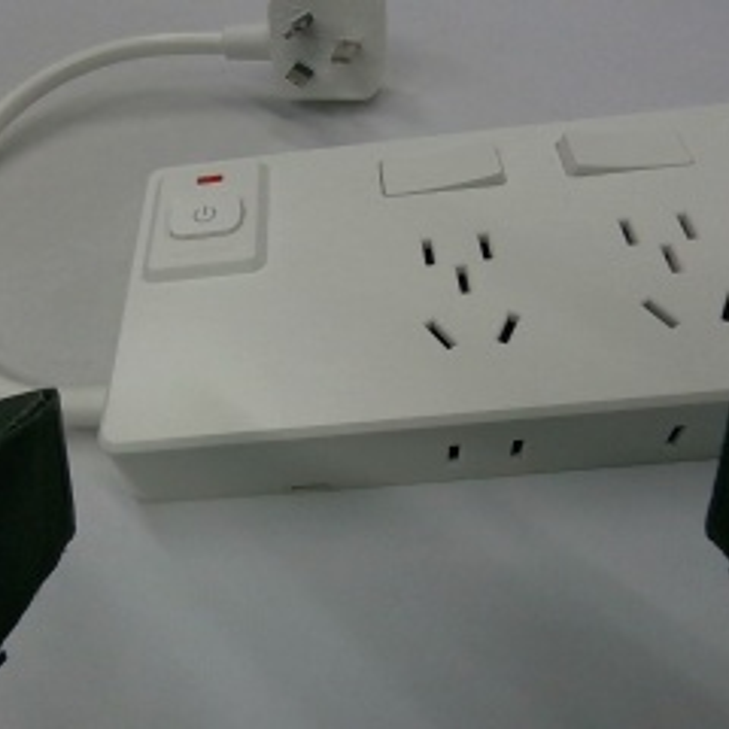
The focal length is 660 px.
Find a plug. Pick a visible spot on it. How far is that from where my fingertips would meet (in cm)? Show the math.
Where the fingertips would meet: at (379, 402), depth ≈ 11.2 cm
Plug: at (320, 41), depth ≈ 20.9 cm
Forward = object depth - fingertip depth = 20.9 - 11.2 = 9.7 cm
Right of the fingertips ≈ -1.1 cm
Down from the fingertips ≈ -10.9 cm
Straight-line distance = sqrt(forward^2 + right^2 + down^2) = sqrt(9.7^2 + (-1.1)^2 + (-10.9)^2) = 14.6 cm
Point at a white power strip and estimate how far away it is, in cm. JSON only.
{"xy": [481, 305], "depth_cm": 13.9}
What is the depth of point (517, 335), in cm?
13.3
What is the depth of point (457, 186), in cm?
15.9
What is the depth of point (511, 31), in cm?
24.3
